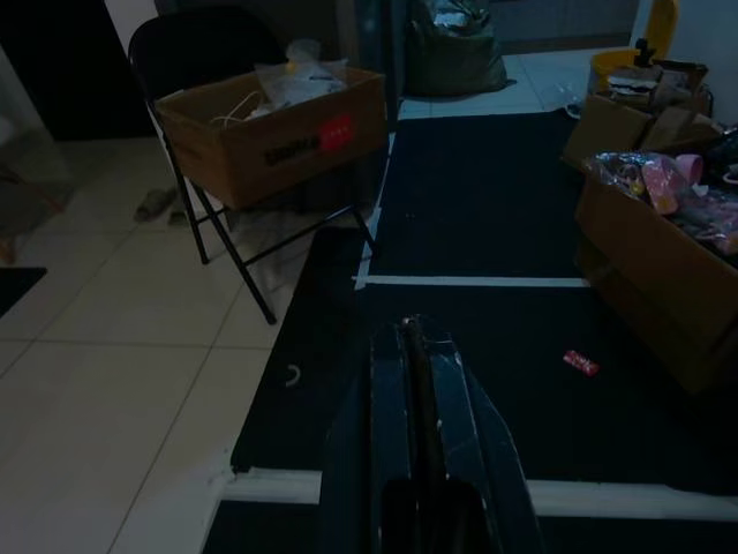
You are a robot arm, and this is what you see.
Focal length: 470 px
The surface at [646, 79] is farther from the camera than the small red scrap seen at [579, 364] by 372 mm.
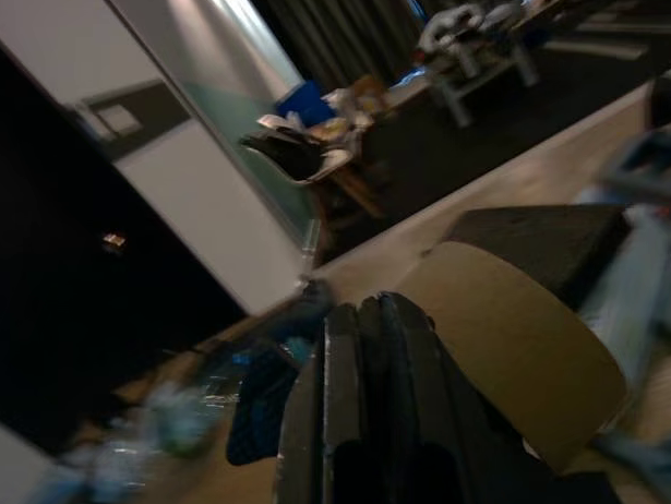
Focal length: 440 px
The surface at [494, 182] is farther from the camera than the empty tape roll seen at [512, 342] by 420 mm.
